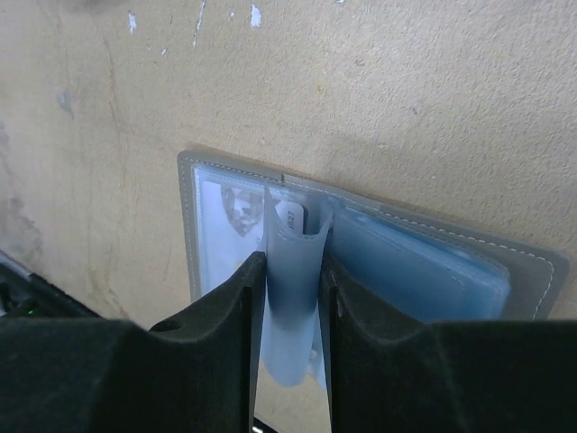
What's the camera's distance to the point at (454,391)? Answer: Approximately 31 mm
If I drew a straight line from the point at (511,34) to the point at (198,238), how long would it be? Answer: Approximately 154 mm
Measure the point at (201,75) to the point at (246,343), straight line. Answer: Approximately 119 mm
